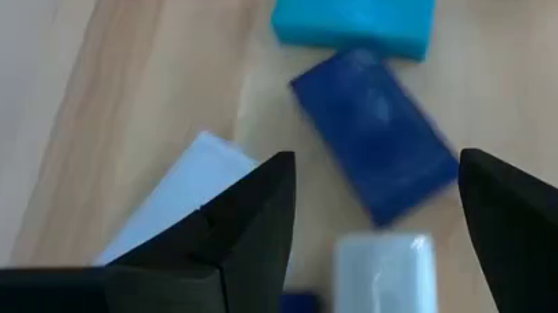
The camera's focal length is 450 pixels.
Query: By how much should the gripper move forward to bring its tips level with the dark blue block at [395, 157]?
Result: ~4 cm
